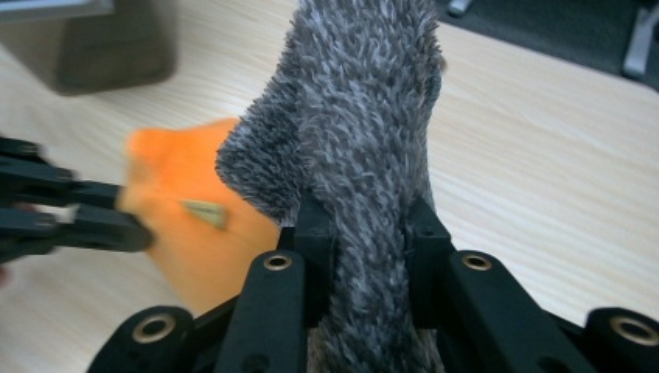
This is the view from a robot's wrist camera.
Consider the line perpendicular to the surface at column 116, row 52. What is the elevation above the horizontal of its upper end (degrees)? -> 11
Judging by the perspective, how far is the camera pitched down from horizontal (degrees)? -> 58
